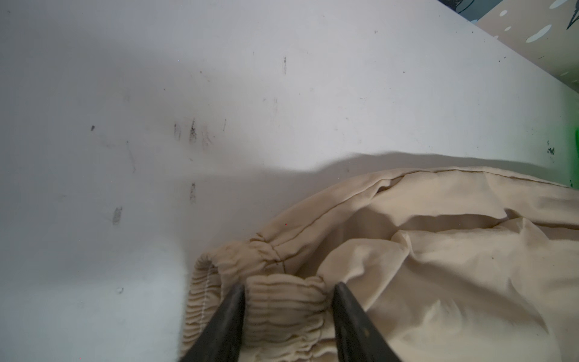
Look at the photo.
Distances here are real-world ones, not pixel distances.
Input: How far does the spot at <289, 346> sit from the spot at <203, 126>? No need to be exact.
Output: 0.12m
Input: How far does the spot at <146, 204> sit from the spot at <321, 87>? No need to be exact.
Output: 0.15m
Input: How far does the spot at <251, 193> sit from the spot at <473, 90>? No need to be exact.
Output: 0.32m
Input: Which has more distance from the camera: the spot at <289, 346> or the spot at <203, 126>?
Output: the spot at <203, 126>
Input: Next: the spot at <251, 193> or the spot at <225, 277>, which is closer to the camera?
Output: the spot at <225, 277>
Input: hey which is further back, the spot at <146, 204> or the spot at <473, 90>
Output: the spot at <473, 90>
